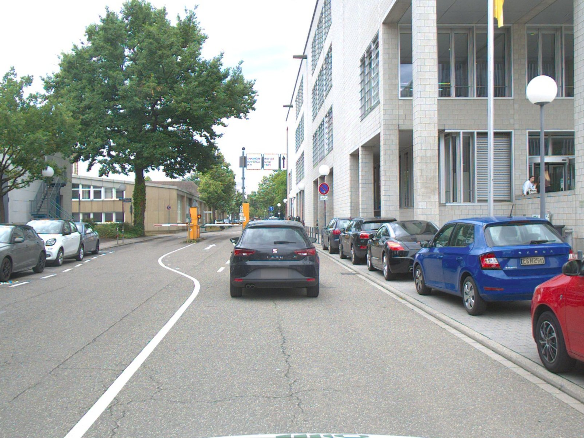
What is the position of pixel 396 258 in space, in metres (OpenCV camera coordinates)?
(2.44, 0.87, 13.72)

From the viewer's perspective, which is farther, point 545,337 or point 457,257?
point 457,257

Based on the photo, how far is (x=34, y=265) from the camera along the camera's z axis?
668 inches

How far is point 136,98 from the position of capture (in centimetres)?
4195

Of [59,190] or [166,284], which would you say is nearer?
[166,284]

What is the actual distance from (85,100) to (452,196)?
115 feet

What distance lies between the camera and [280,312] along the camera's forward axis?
952cm

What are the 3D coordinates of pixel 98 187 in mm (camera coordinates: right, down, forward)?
(-21702, -3421, 66060)

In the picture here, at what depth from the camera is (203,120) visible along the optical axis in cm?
4592

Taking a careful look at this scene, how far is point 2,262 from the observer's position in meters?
14.8

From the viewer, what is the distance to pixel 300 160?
73.0 meters

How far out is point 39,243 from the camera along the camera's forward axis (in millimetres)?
17313

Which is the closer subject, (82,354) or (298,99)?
(82,354)

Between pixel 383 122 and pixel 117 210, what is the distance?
47.8 meters

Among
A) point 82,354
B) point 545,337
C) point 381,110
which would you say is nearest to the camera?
point 545,337

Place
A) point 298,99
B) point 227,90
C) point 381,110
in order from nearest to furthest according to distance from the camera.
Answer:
point 381,110 < point 227,90 < point 298,99

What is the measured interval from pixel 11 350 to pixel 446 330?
219 inches

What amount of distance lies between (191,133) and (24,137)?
65.9 ft

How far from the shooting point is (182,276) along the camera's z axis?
50.7 ft

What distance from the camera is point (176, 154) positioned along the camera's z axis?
171ft

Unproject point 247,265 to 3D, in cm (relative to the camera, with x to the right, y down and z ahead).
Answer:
(-81, 80, 1065)

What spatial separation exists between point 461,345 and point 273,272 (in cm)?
397

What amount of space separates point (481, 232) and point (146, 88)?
36244 mm
